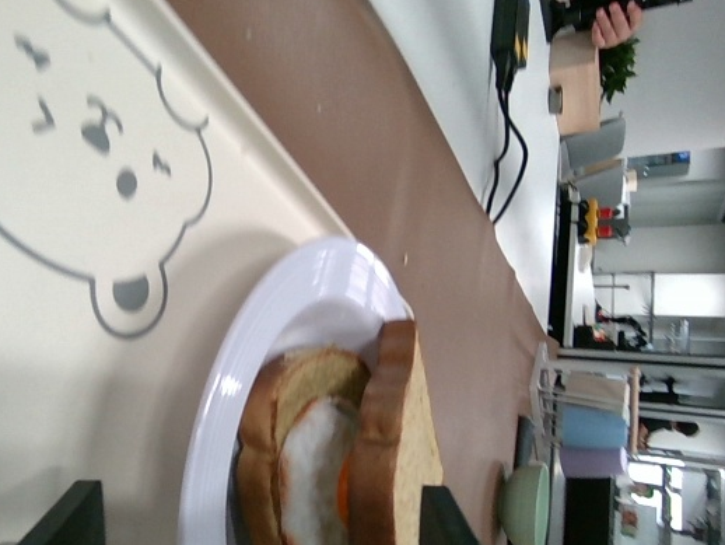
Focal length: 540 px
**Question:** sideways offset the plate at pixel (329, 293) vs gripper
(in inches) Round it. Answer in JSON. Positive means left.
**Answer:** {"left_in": -1}

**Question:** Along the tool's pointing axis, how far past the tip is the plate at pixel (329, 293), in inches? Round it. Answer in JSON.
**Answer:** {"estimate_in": 4}

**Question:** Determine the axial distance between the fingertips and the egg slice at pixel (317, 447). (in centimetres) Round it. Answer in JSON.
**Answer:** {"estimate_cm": 9}

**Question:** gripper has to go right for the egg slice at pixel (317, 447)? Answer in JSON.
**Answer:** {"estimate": true}

